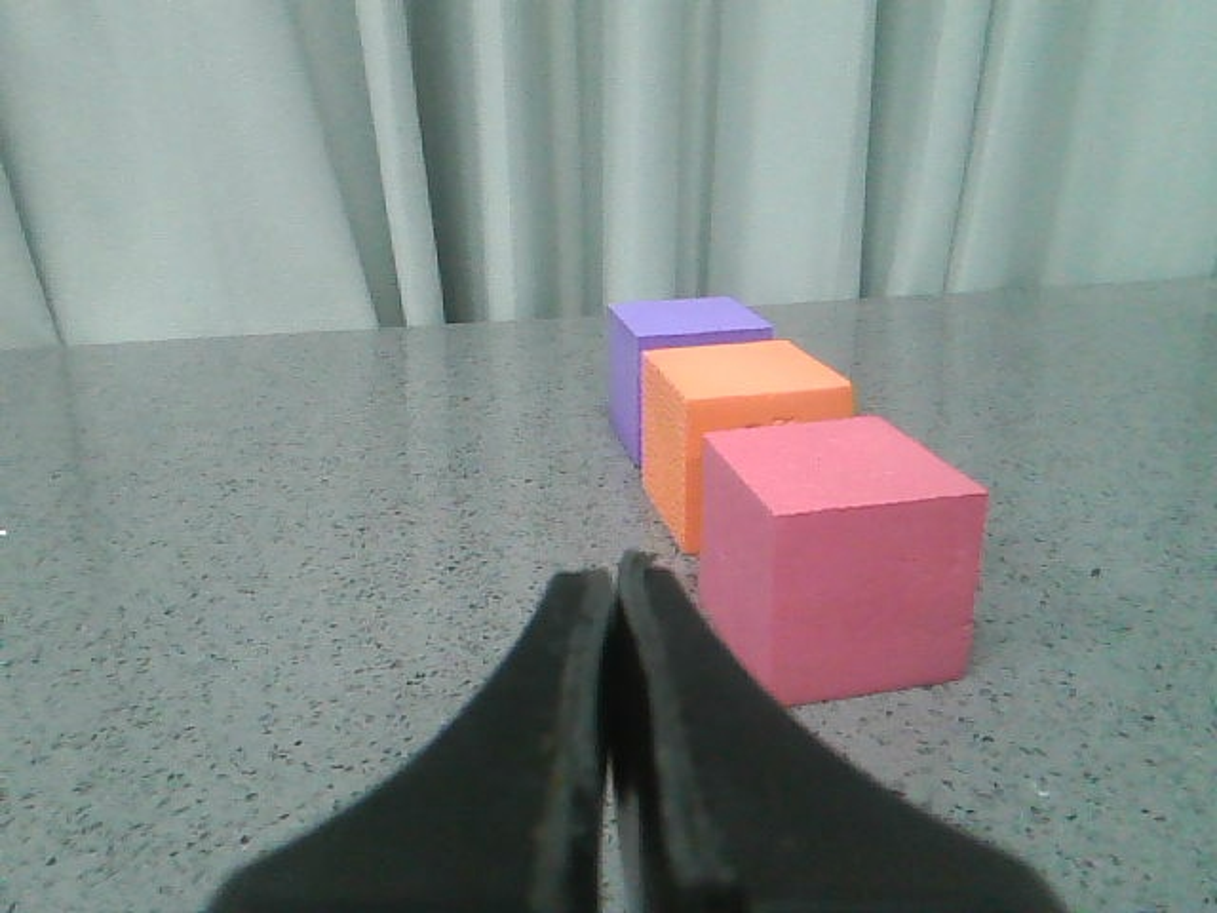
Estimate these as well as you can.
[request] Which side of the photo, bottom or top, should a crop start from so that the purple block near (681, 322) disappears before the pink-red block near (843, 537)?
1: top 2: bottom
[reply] 1
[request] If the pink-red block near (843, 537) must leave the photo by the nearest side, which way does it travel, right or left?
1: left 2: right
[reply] 2
